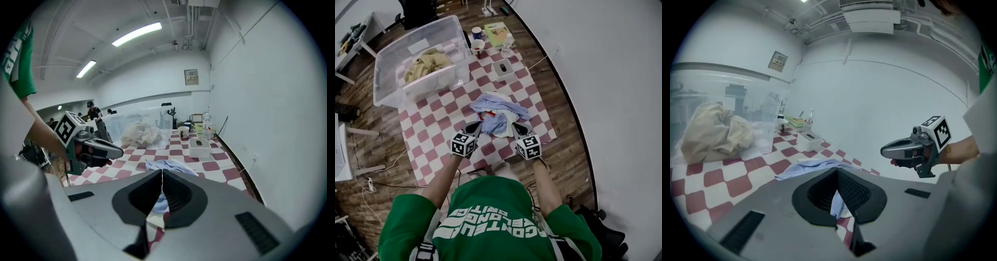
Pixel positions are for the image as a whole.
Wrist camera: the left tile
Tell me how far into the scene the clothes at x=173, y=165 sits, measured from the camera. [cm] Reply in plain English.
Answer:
Somewhere near 33 cm.
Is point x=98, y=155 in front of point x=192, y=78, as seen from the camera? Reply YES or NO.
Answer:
YES
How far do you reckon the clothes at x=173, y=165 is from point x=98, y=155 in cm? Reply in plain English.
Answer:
It's about 29 cm.
